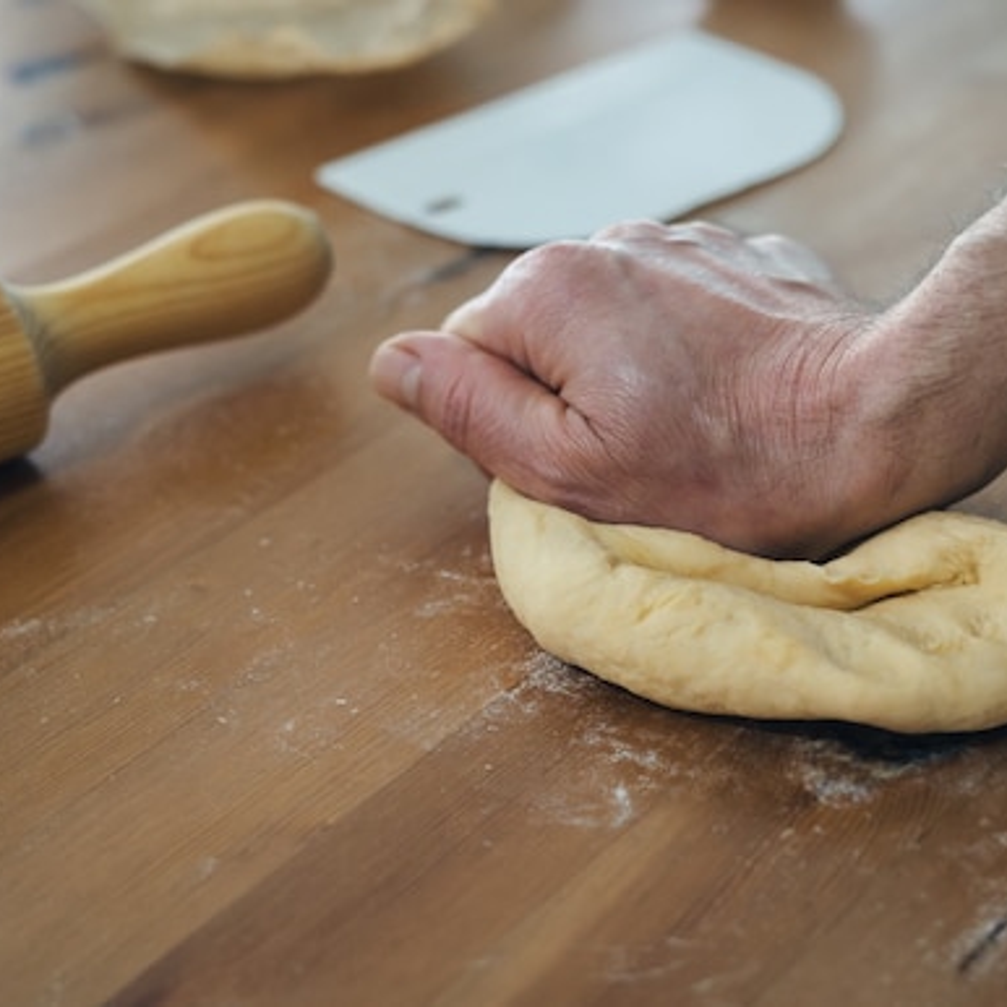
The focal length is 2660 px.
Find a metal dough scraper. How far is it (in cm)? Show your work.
Location: (598, 147)
Edges: (322, 183), (833, 95)
Span in pixels = √((833 − 322)² + (183 − 95)²) = 519 px
Actual span ≈ 19.3 cm
Distance from the camera = focal length × actual span ÷ span in pixels = 2660 × 19.3 ÷ 519 = 98.9 cm
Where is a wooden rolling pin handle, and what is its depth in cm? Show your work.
Location: (178, 290)
Edges: (32, 340), (324, 238)
Span in pixels = √((324 − 32)² + (340 − 238)²) = 309 px
Actual span ≈ 9.6 cm
Distance from the camera = focal length × actual span ÷ span in pixels = 2660 × 9.6 ÷ 309 = 82.6 cm
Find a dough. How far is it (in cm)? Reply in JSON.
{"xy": [802, 619], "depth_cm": 69.5}
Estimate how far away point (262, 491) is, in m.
0.801
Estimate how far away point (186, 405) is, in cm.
84.8
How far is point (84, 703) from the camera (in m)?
0.716
